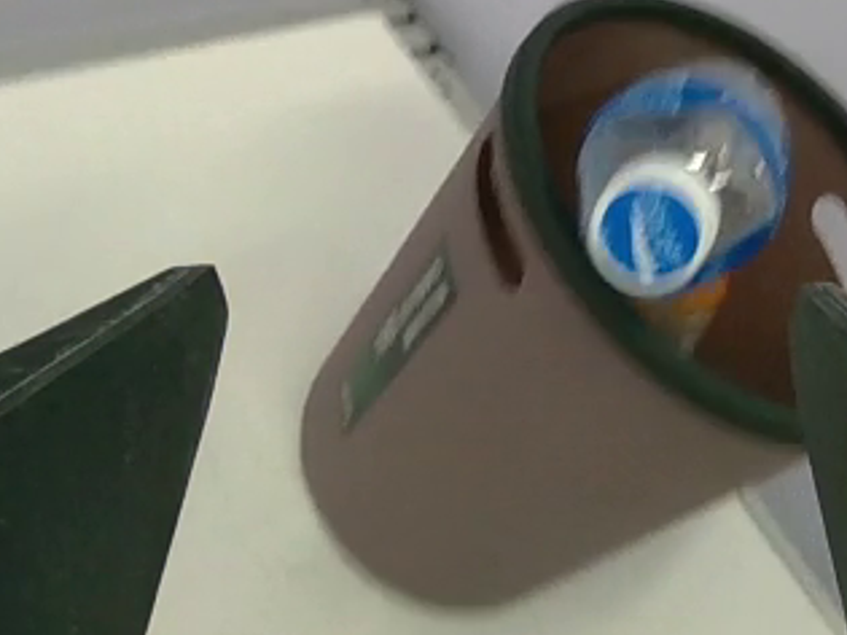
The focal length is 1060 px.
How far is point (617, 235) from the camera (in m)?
0.263
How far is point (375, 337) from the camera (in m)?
0.430
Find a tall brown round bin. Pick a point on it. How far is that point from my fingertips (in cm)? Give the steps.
Where the fingertips would meet: pixel (501, 298), depth ≈ 14.9 cm
Tall brown round bin: pixel (504, 426), depth ≈ 37.6 cm
Forward = object depth − fingertip depth = 37.6 − 14.9 = 22.7 cm
Right of the fingertips ≈ -0.7 cm
Down from the fingertips ≈ 7.2 cm
Straight-line distance = √(forward² + right² + down²) = √(22.7² + (-0.7)² + 7.2²) = 23.8 cm
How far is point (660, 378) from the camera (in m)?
0.319
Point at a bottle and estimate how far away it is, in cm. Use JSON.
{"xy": [665, 219], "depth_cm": 25.9}
